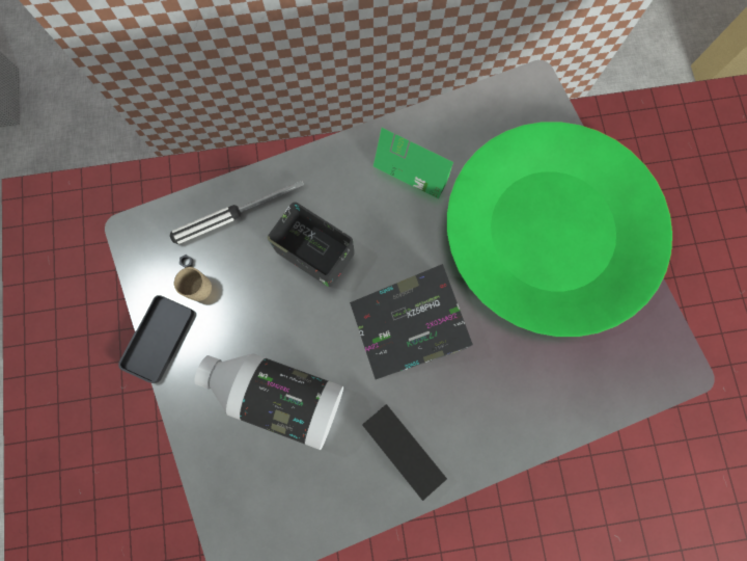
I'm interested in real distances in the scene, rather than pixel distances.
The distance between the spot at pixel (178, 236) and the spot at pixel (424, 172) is 26.9 cm.
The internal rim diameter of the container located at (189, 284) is 2.7 cm.
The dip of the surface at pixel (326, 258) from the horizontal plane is 0 deg.
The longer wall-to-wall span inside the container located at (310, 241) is 7.1 cm.
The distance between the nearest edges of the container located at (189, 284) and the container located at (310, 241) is 7.5 cm.
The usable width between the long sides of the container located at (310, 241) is 4.5 cm.
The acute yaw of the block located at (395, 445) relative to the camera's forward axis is 39 deg.
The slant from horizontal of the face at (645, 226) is 24 deg.
